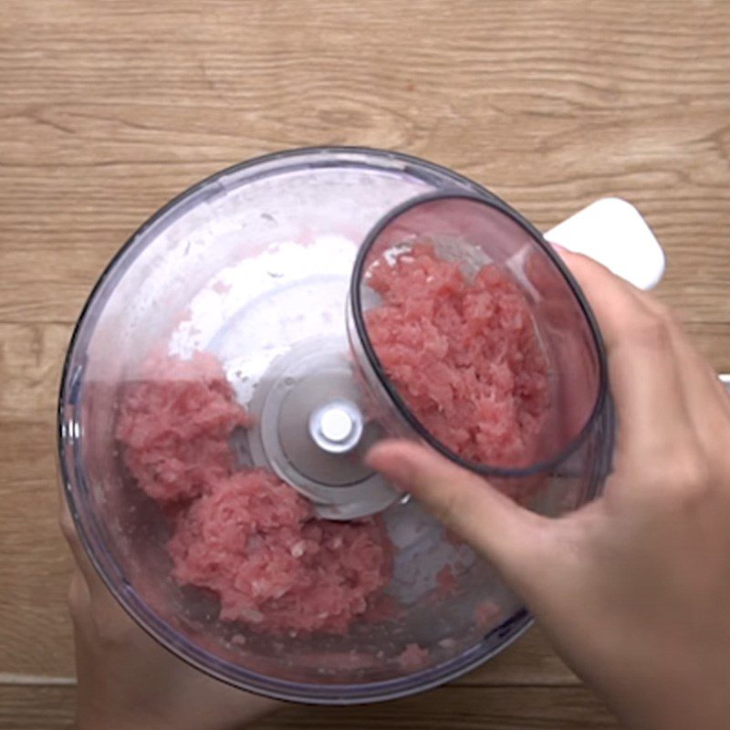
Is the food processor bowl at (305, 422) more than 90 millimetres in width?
yes
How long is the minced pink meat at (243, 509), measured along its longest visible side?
106 millimetres
